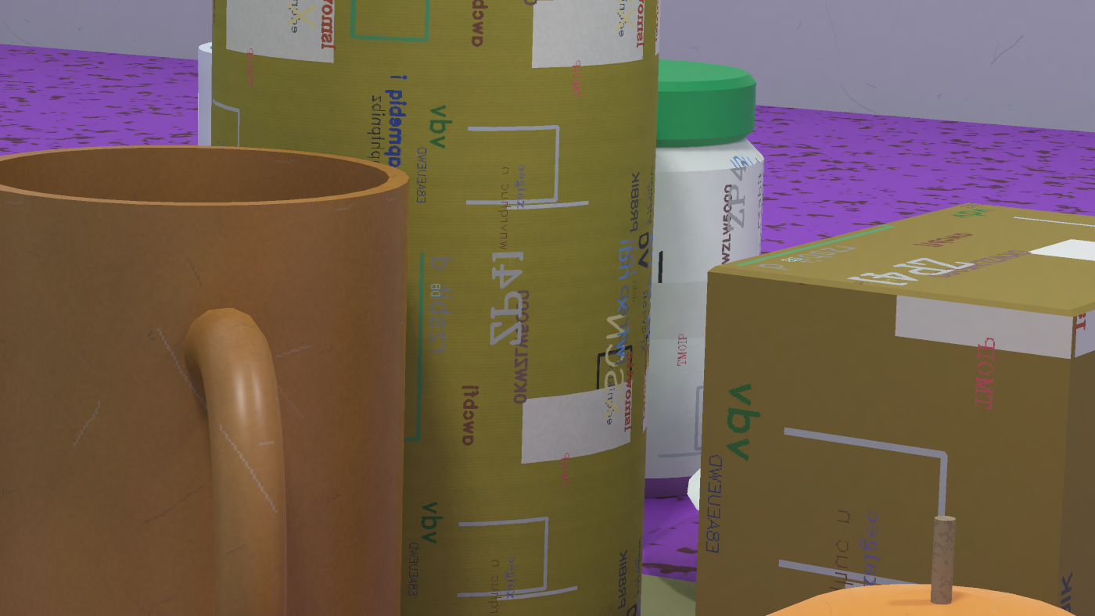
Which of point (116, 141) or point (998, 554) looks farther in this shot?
point (116, 141)

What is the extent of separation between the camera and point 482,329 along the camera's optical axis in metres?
0.532

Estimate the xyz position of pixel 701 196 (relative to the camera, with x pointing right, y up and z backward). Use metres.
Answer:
(0.035, 0.025, -0.749)

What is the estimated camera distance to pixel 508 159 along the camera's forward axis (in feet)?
1.733

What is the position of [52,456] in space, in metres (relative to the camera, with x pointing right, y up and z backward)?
(-0.072, -0.022, -0.475)

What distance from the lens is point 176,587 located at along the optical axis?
47.4cm

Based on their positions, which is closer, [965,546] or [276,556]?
[276,556]

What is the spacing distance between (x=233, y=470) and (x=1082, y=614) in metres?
0.125

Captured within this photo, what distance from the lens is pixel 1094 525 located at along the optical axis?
47.0 cm

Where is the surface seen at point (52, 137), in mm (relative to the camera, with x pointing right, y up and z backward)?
(-210, 72, -1392)

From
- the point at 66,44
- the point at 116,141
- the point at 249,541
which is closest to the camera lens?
the point at 249,541

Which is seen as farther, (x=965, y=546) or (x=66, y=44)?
(x=66, y=44)

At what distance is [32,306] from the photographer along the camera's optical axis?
473 mm

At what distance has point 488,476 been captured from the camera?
21.12 inches

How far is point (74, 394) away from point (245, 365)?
0.038m

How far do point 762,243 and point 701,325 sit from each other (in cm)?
40.1

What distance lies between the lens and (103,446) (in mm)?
471

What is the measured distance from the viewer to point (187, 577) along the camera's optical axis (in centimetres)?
47.4

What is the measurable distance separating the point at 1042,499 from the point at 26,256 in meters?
0.149

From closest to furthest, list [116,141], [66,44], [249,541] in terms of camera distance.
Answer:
[249,541] → [116,141] → [66,44]

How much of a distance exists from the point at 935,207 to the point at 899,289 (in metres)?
0.792

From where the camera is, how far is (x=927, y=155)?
141.0 cm

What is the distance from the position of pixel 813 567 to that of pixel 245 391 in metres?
0.093
